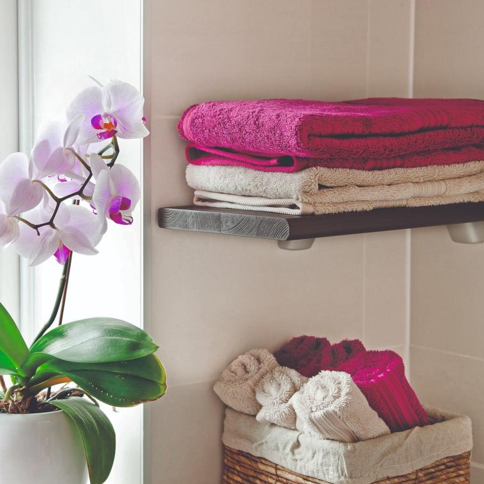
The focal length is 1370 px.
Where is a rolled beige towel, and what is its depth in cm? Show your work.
Location: (337, 409)
Endpoints: (298, 390), (388, 434)
Size in the image = √((388 − 298)² + (434 − 390)²) = 100 px
True size ≈ 10.0 cm
Depth = focal length × true size ÷ size in the image = 1370 × 10.0 ÷ 100 = 137.0 cm
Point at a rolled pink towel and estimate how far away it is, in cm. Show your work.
Location: (387, 389)
Endpoints: (359, 355), (417, 425)
Size in the image = √((417 − 359)² + (425 − 355)²) = 91 px
True size ≈ 9.5 cm
Depth = focal length × true size ÷ size in the image = 1370 × 9.5 ÷ 91 = 143.0 cm
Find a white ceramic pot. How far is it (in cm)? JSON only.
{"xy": [21, 465], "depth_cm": 134.4}
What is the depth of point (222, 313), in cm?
149.0
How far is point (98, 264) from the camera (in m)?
1.483
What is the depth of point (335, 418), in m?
1.356
